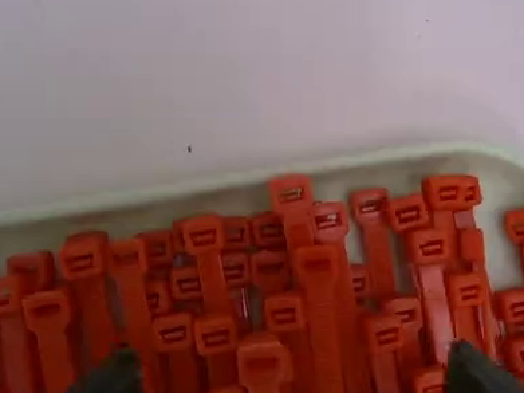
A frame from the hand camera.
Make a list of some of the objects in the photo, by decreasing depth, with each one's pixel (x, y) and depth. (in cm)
1. red cable tie: [369, 207]; 13.3 cm
2. red cable tie: [428, 255]; 12.5 cm
3. red cable tie: [291, 196]; 12.3 cm
4. red cable tie: [39, 267]; 11.9 cm
5. red cable tie: [82, 259]; 11.8 cm

